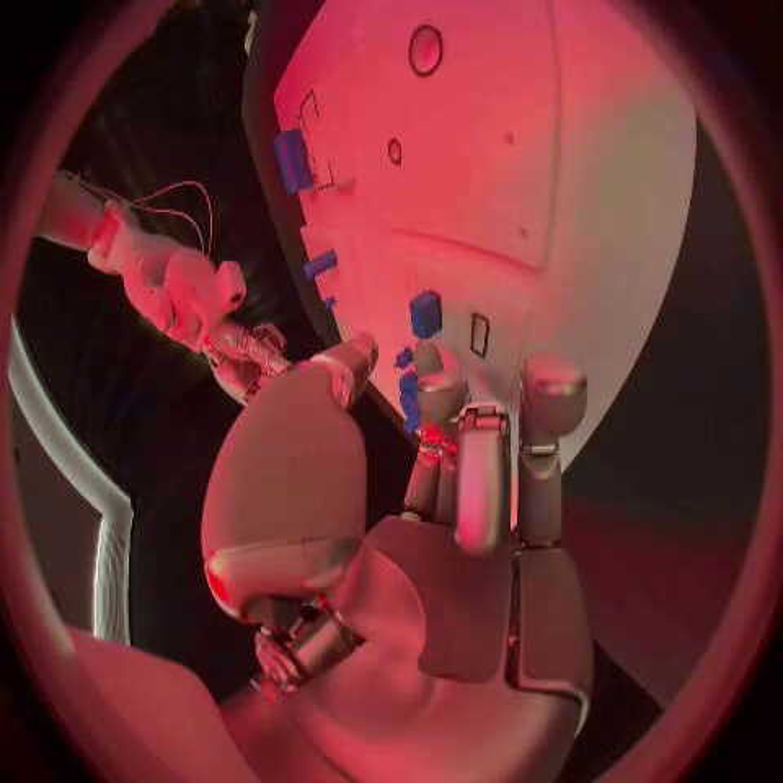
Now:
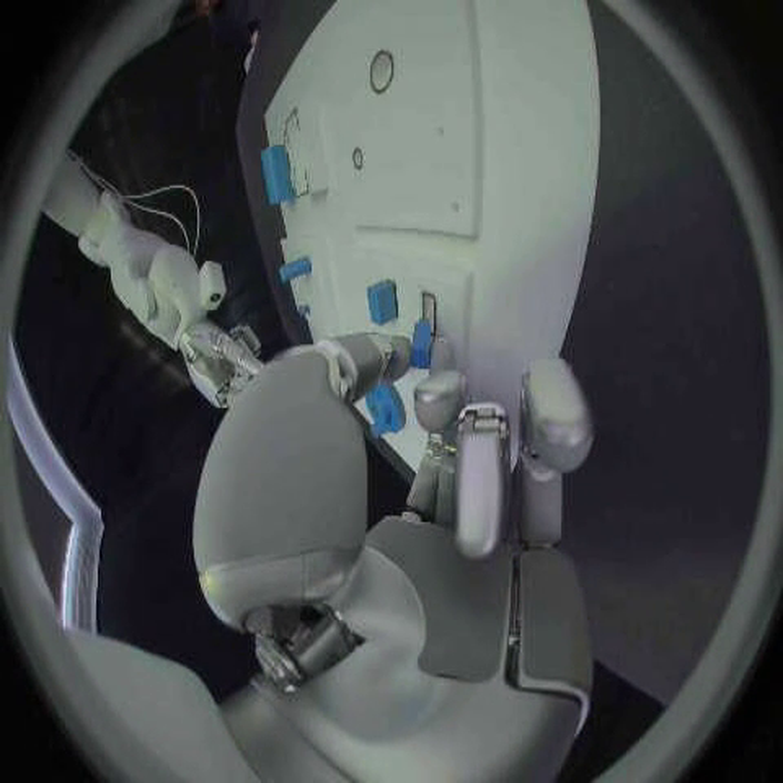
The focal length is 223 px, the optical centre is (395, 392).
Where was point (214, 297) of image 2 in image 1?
[234, 298]
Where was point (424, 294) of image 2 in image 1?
[475, 315]
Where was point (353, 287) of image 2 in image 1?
[388, 292]
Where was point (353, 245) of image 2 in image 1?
[388, 247]
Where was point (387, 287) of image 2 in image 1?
[430, 299]
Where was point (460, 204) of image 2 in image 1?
[528, 229]
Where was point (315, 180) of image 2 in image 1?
[341, 172]
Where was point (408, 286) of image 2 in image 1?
[455, 302]
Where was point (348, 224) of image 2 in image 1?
[382, 223]
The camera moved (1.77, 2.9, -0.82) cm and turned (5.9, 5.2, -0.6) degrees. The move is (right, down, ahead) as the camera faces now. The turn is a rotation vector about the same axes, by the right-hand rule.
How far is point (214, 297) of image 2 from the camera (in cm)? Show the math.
In image 1: (234, 298)
Lens distortion: too large to triangulate
Depth ≈ 23.7 cm
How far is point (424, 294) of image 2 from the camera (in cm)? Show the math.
In image 1: (475, 315)
Lens distortion: too large to triangulate
Depth ≈ 14.1 cm
